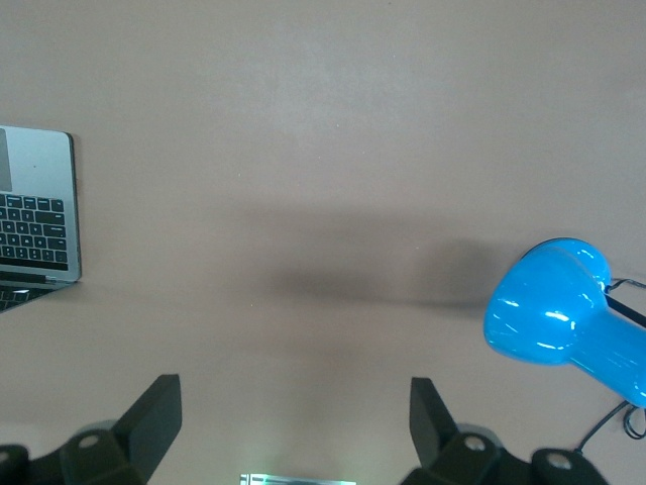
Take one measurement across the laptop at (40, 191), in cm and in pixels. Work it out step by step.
Real span ≈ 22.4 cm
Endpoints: (40, 129), (40, 296)
Span in the image = 296 - 129 = 167 px
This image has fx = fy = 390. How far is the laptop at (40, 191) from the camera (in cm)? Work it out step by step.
Depth = focal length * real span / span in the image = 390 * 22.4 / 167 = 52.3 cm
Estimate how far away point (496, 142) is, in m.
0.522
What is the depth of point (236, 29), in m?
0.490
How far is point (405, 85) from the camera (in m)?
0.505
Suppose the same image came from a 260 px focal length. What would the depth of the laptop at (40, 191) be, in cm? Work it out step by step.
Depth = focal length * real span / span in the image = 260 * 22.4 / 167 = 34.9 cm
